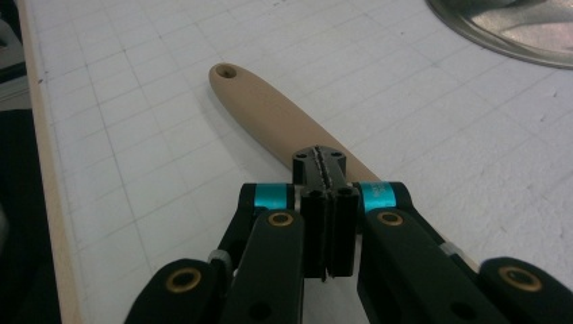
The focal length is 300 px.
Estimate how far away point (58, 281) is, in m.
0.110
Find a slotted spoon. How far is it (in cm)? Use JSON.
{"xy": [270, 122], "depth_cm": 11.9}
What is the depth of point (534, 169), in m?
0.119
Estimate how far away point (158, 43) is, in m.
0.184
